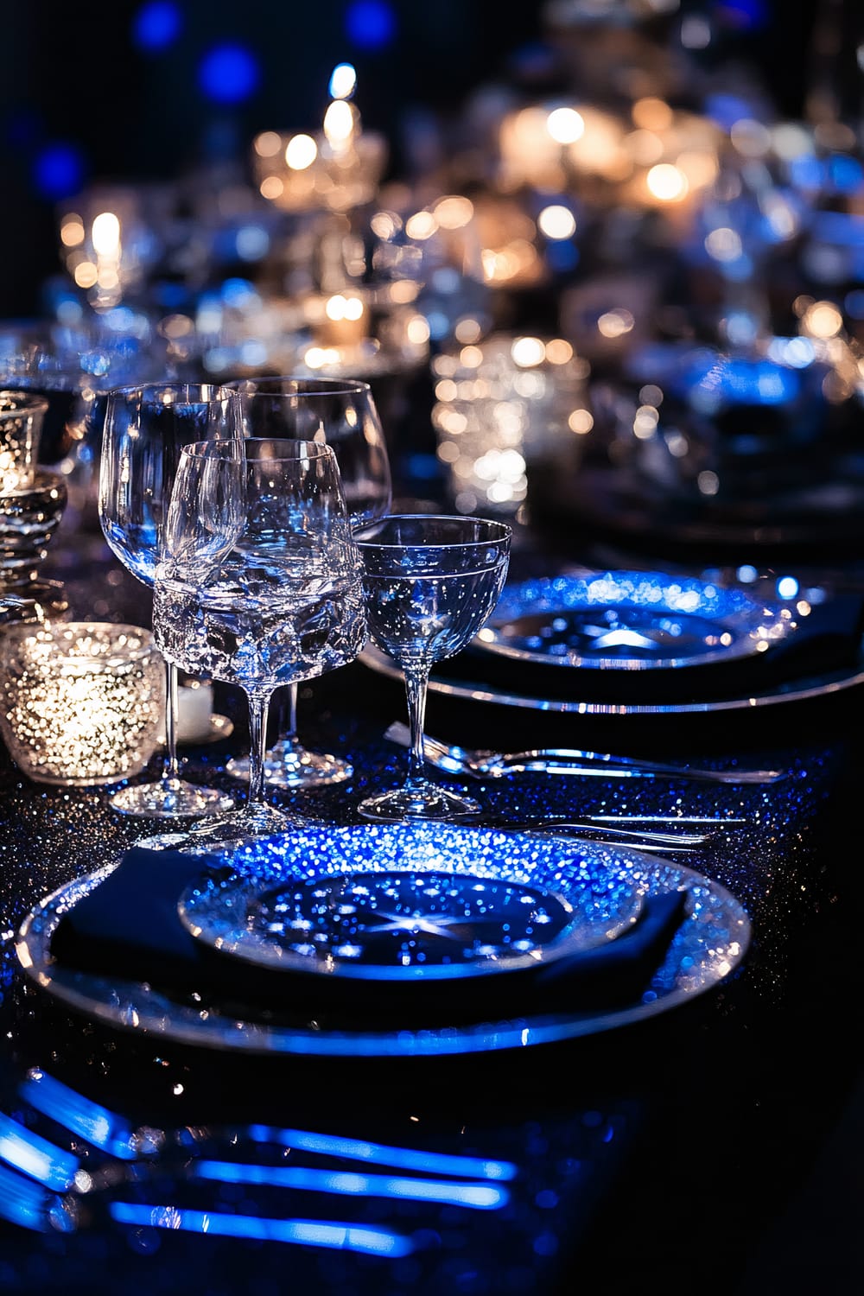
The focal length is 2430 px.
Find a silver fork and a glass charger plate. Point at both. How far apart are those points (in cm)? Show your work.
Silver fork: pixel (560, 764), depth ≈ 126.1 cm
Glass charger plate: pixel (301, 1036), depth ≈ 91.1 cm
Difference across the image ≈ 14.4 cm
Depth difference = 126.1 - 91.1 = 35.0 cm
Total distance = √(difference across the image² + depth difference²) = √(14.4² + 35.0²) = 37.8 cm
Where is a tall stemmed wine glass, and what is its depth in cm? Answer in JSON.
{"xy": [142, 534], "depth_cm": 123.8}
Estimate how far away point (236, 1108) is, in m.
0.912
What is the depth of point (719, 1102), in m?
0.941
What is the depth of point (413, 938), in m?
0.970
